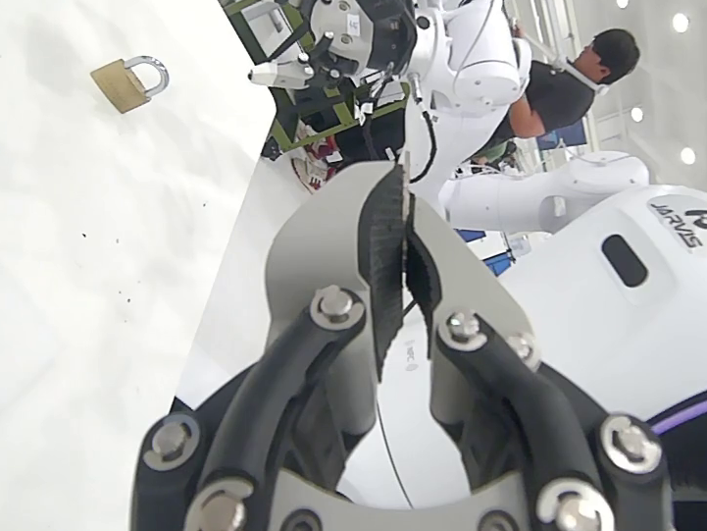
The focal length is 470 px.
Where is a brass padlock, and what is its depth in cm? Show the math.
Location: (121, 85)
Edge pixels: (122, 60), (144, 103)
Apparent size = √((144 - 122)² + (103 - 60)²) = 48 px
True size ≈ 4.2 cm
Distance = focal length · true size / apparent size = 470 · 4.2 / 48 = 41.1 cm
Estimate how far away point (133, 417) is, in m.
0.346
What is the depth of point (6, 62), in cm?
33.7
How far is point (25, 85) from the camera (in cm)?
34.7
